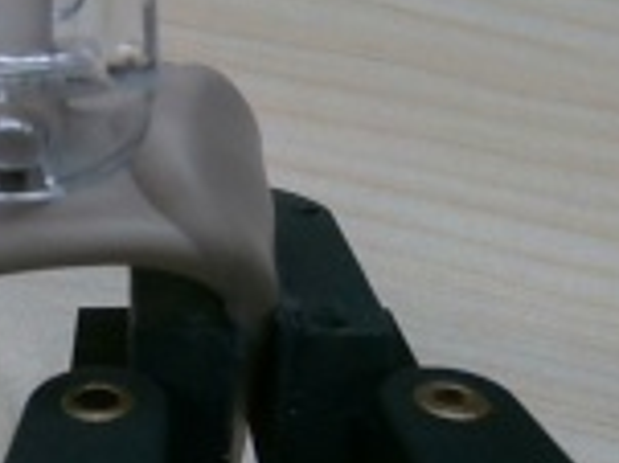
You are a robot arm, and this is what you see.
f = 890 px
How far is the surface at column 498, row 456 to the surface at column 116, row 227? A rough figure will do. 0.04 meters
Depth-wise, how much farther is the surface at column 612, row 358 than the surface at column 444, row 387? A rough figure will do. 0.10 meters
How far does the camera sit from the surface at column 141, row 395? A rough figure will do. 0.07 meters
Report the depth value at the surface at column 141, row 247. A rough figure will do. 0.08 meters
